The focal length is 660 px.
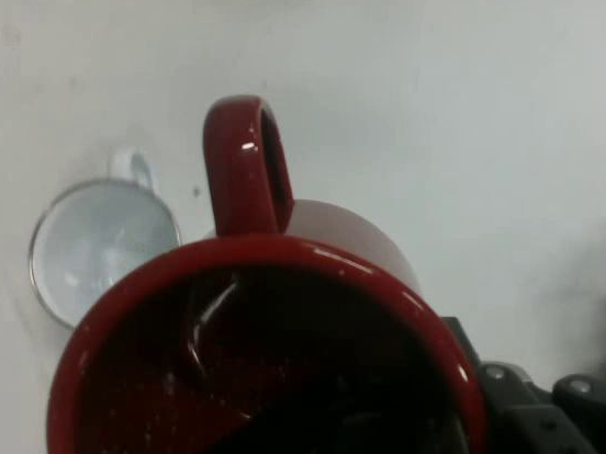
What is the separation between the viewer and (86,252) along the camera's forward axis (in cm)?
43.9

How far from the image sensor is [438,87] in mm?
427

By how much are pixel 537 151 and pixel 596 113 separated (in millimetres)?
42

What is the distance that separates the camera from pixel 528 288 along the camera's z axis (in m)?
0.40

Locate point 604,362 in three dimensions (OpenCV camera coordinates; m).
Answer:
(0.177, 0.080, 0.388)

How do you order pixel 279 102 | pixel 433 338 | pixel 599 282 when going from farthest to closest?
pixel 279 102
pixel 599 282
pixel 433 338

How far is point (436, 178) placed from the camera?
16.53 inches

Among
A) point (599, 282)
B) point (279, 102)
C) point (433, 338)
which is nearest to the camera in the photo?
point (433, 338)

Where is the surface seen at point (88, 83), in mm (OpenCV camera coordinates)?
(-150, -100, 473)

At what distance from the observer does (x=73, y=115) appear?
0.47 meters

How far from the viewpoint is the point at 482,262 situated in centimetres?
40.8

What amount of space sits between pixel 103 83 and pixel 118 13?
51mm

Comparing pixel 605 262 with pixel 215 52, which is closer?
pixel 605 262

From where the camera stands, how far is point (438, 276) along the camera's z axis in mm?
411

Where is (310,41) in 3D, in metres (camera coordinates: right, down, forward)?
(0.005, -0.125, 0.448)

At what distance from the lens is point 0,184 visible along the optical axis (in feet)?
1.56

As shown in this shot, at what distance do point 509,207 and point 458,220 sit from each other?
32 mm

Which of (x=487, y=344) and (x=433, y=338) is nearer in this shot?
(x=433, y=338)

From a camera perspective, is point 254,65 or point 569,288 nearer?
point 569,288

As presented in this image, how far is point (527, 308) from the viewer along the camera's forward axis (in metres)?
0.40

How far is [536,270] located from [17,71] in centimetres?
38.0

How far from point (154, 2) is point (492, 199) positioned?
0.882ft

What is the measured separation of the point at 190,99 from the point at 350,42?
0.378 ft
